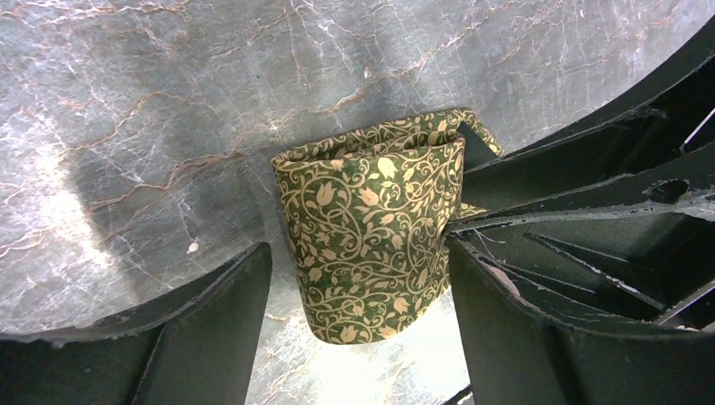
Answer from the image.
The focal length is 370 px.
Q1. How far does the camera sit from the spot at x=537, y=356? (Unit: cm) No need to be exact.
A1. 7cm

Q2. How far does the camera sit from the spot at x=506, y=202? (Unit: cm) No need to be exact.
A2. 18cm

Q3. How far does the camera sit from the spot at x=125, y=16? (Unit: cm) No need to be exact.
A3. 12cm

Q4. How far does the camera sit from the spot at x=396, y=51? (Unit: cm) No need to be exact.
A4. 17cm

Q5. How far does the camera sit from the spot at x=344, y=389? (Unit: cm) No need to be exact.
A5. 20cm

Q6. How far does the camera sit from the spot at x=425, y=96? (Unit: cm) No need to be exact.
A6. 19cm

